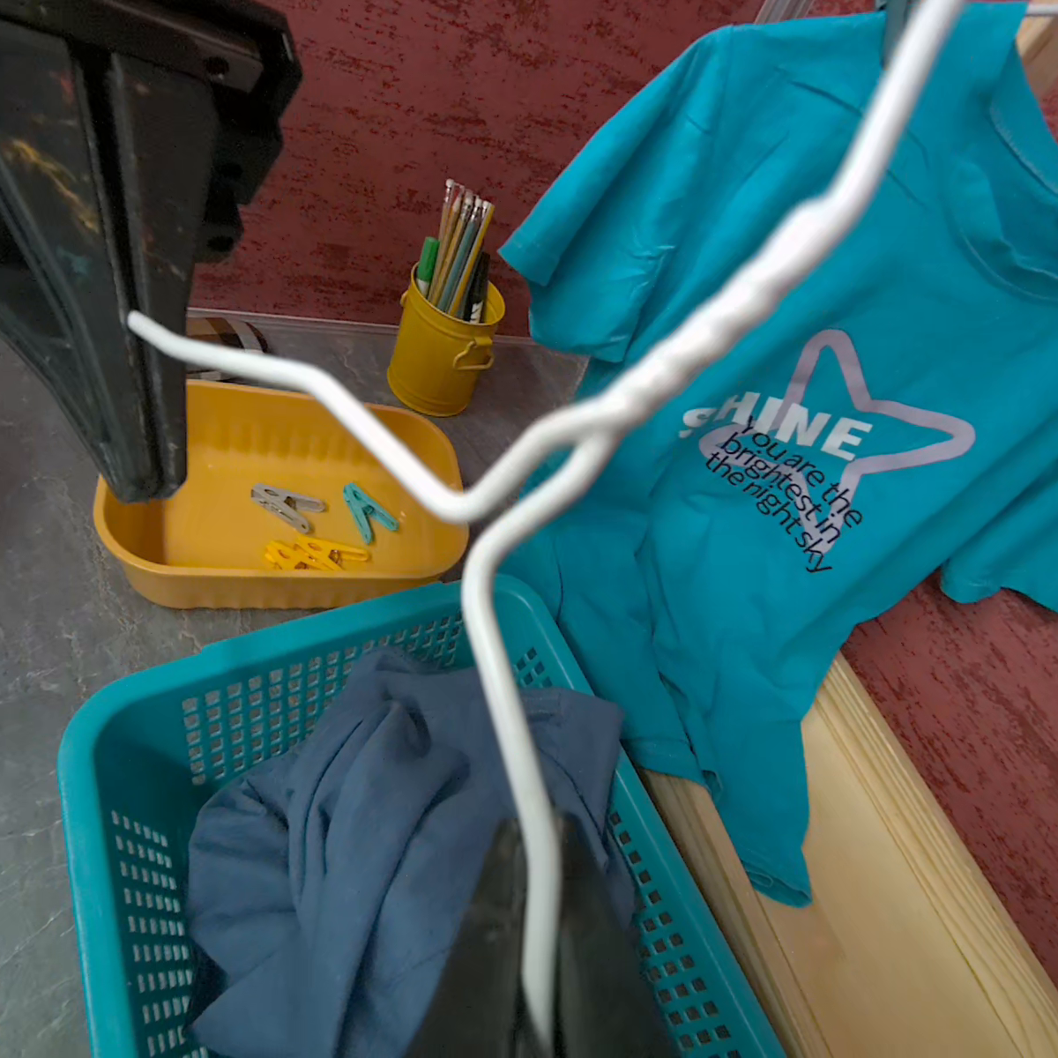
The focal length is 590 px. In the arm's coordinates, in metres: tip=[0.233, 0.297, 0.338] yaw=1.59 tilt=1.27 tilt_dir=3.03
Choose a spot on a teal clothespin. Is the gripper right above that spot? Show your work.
Teal clothespin: pixel (367, 509)
Spot straight below the gripper: (533, 857)
Offset right in the image ≈ -0.037 m
Offset up in the image ≈ 0.334 m
Image right, in the arm's axes = (cos(yaw), sin(yaw)) = (cos(1.59), sin(1.59)) = (-0.019, 1.000)
Image up, in the arm's axes = (-sin(yaw), cos(yaw)) = (-1.000, -0.019)
Move = offset right · image right + offset up · image up = -0.037 · (-0.019, 1.000) + 0.334 · (-1.000, -0.019) = (-0.333, -0.043) m
New position = tip + move = (0.233, 0.297) + (-0.333, -0.043) = (-0.100, 0.254) m
Length of the move = √((-0.333)² + (-0.043)²) = 0.336 m
Lined up (within 0.02 m)? 0.336 ≥ 0.02, so no
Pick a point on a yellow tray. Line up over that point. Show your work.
Yellow tray: pixel (190, 541)
Spot straight below the gripper: (533, 857)
Offset right in the image ≈ -0.152 m
Offset up in the image ≈ 0.267 m
Image right, in the arm's axes = (cos(yaw), sin(yaw)) = (cos(1.59), sin(1.59)) = (-0.019, 1.000)
Image up, in the arm's axes = (-sin(yaw), cos(yaw)) = (-1.000, -0.019)
Move = offset right · image right + offset up · image up = -0.152 · (-0.019, 1.000) + 0.267 · (-1.000, -0.019) = (-0.264, -0.157) m
New position = tip + move = (0.233, 0.297) + (-0.264, -0.157) = (-0.031, 0.140) m
Length of the move = √((-0.264)² + (-0.157)²) = 0.307 m
Lined up before the move (within 0.02 m)? 0.307 ≥ 0.02, so no
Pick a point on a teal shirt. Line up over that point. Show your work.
Teal shirt: pixel (966, 398)
Spot straight below the gripper: (533, 857)
Offset right in the image ≈ 0.312 m
Offset up in the image ≈ 0.299 m
Image right, in the arm's axes = (cos(yaw), sin(yaw)) = (cos(1.59), sin(1.59)) = (-0.019, 1.000)
Image up, in the arm's axes = (-sin(yaw), cos(yaw)) = (-1.000, -0.019)
Move = offset right · image right + offset up · image up = 0.312 · (-0.019, 1.000) + 0.299 · (-1.000, -0.019) = (-0.305, 0.306) m
New position = tip + move = (0.233, 0.297) + (-0.305, 0.306) = (-0.072, 0.603) m
Length of the move = √((-0.305)² + 0.306²) = 0.432 m
Lined up before the move (within 0.02 m)? 0.432 ≥ 0.02, so no
